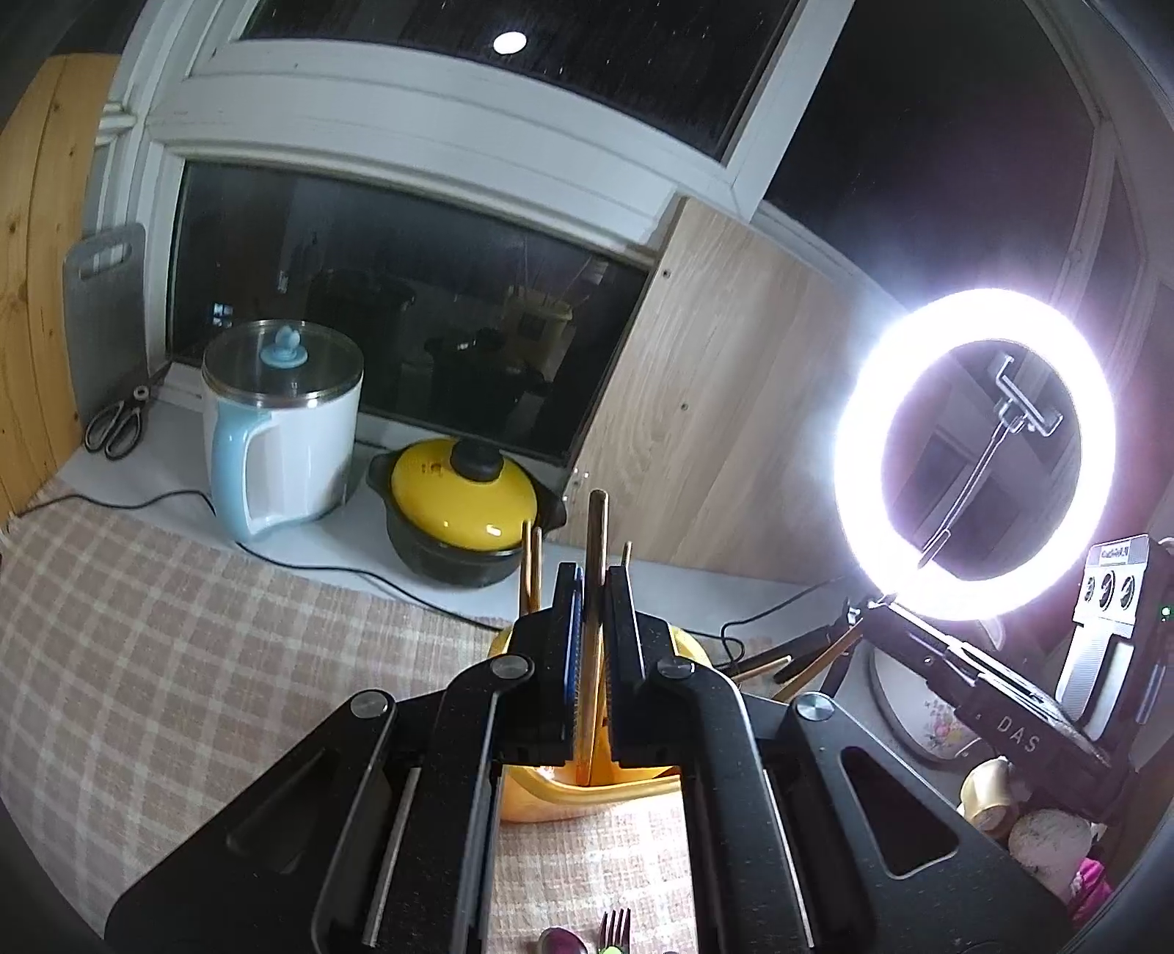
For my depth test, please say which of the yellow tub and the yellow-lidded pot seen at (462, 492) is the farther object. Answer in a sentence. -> Of the yellow tub and the yellow-lidded pot seen at (462, 492), the one farther from the camera is the yellow-lidded pot.
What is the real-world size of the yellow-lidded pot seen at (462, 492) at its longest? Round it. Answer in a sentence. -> Measured along its longest side, the yellow-lidded pot seen at (462, 492) is about 14 cm.
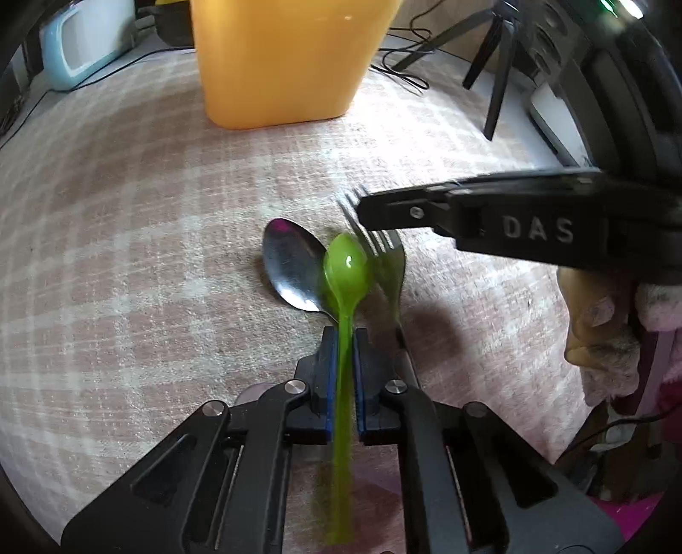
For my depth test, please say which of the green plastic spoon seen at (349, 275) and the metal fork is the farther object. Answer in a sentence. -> Of the green plastic spoon seen at (349, 275) and the metal fork, the one farther from the camera is the metal fork.
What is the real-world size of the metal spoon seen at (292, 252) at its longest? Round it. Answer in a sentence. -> Measured along its longest side, the metal spoon seen at (292, 252) is about 5 cm.
